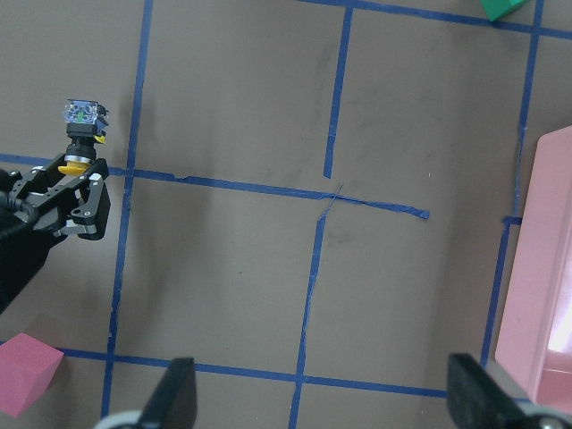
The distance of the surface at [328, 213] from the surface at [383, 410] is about 10.6 inches.
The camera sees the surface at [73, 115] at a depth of 16.8 inches.
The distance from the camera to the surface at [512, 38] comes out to 20.0 inches.
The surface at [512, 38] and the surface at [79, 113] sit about 20.1 inches from each other.
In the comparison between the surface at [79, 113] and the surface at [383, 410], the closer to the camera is the surface at [79, 113].
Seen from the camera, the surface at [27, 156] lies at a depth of 19.9 inches.
